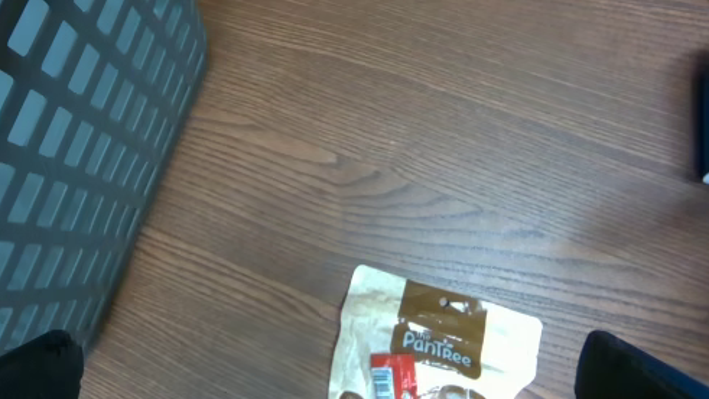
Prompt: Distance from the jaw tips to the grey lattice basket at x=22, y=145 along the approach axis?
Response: Approximately 13.2 cm.

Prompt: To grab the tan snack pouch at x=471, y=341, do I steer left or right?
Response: Right.

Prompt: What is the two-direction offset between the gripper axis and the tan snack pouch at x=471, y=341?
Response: It's 11.8 cm right and 19.5 cm down in the gripper's frame.

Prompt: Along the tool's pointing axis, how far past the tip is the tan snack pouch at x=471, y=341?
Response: 20.7 cm more.

